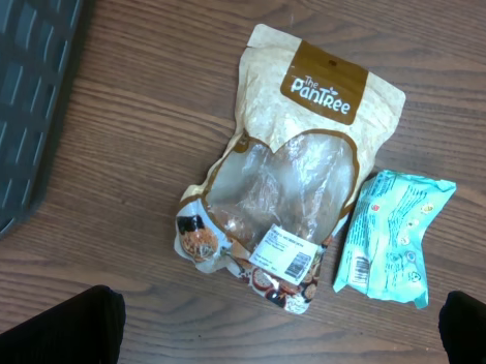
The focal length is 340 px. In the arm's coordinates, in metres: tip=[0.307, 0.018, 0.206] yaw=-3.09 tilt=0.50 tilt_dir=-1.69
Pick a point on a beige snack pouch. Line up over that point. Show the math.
Beige snack pouch: pixel (261, 218)
Spot straight below the gripper: (257, 235)
Error right in the picture ~ 0.004 m
Error up in the picture ~ 0.014 m
Picture right, in the arm's axes = (cos(yaw), sin(yaw)) = (cos(-3.09), sin(-3.09)) = (-0.999, -0.052)
Picture up, in the arm's axes = (-sin(yaw), cos(yaw)) = (0.052, -0.999)
Move = error right * picture right + error up * picture up = 0.004 * (-0.999, -0.052) + 0.014 * (0.052, -0.999) = (-0.003, -0.014) m
Goal = tip + move = (0.307, 0.018) + (-0.003, -0.014) = (0.304, 0.004) m
Length of the move = sqrt((-0.003)**2 + (-0.014)**2) = 0.014 m
Lined up before the move (within 0.02 m)? 0.014 < 0.02, so yes
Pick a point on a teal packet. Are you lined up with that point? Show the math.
Teal packet: pixel (403, 200)
Spot straight below the gripper: (257, 235)
Error right in the picture ~ 0.125 m
Error up in the picture ~ 0.030 m
Picture right, in the arm's axes = (cos(yaw), sin(yaw)) = (cos(-3.09), sin(-3.09)) = (-0.999, -0.052)
Picture up, in the arm's axes = (-sin(yaw), cos(yaw)) = (0.052, -0.999)
Move = error right * picture right + error up * picture up = 0.125 * (-0.999, -0.052) + 0.030 * (0.052, -0.999) = (-0.123, -0.036) m
Goal = tip + move = (0.307, 0.018) + (-0.123, -0.036) = (0.184, -0.018) m
Length of the move = sqrt((-0.123)**2 + (-0.036)**2) = 0.128 m
Lined up (within 0.02 m)? 0.128 >= 0.02, so no
